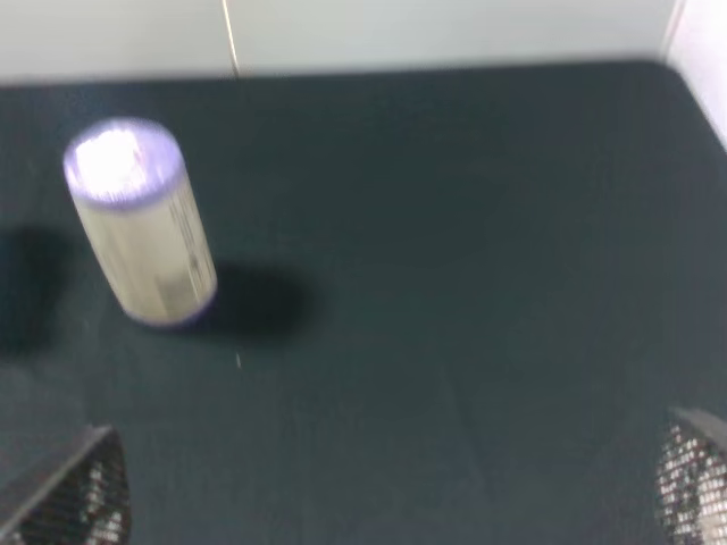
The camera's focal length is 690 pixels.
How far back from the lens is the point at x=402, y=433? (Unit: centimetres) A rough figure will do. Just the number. 41
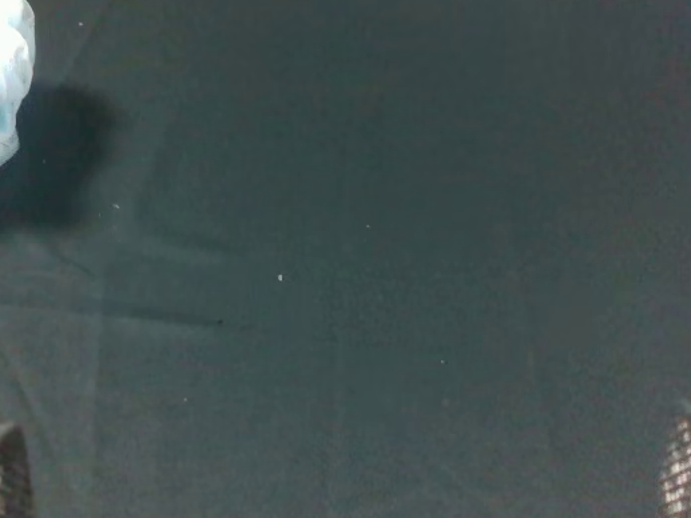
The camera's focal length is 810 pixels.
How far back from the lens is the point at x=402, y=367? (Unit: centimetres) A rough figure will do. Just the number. 41
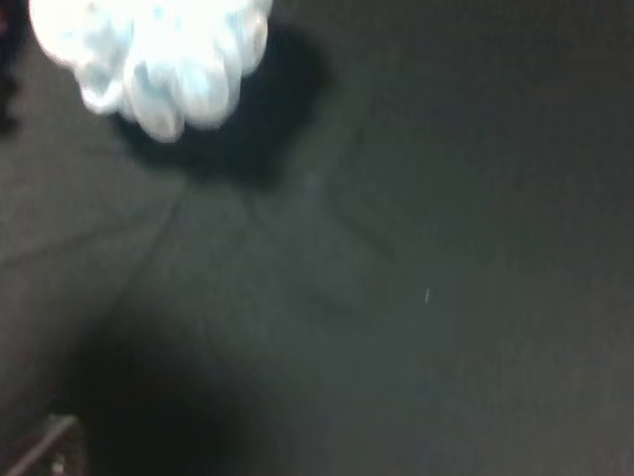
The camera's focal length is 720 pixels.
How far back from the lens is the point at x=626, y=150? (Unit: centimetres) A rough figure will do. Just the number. 49
